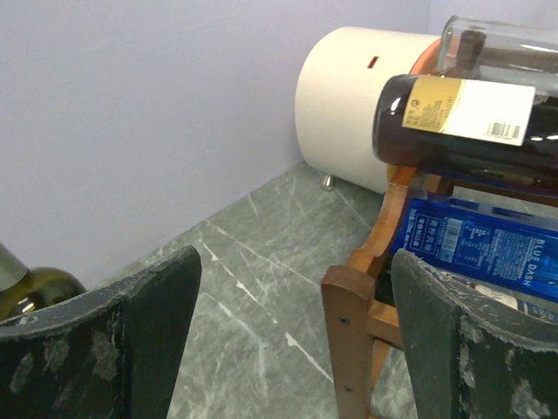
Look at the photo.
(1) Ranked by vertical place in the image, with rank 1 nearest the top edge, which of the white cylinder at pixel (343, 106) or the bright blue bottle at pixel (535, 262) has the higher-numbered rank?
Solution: the bright blue bottle
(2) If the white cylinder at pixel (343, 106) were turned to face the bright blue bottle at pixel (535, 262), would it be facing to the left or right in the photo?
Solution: right
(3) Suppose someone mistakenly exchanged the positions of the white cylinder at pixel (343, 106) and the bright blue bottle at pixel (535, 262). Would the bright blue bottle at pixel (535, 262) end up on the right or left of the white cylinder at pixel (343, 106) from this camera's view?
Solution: left
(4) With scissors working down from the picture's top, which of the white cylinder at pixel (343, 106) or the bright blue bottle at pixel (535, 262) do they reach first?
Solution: the white cylinder
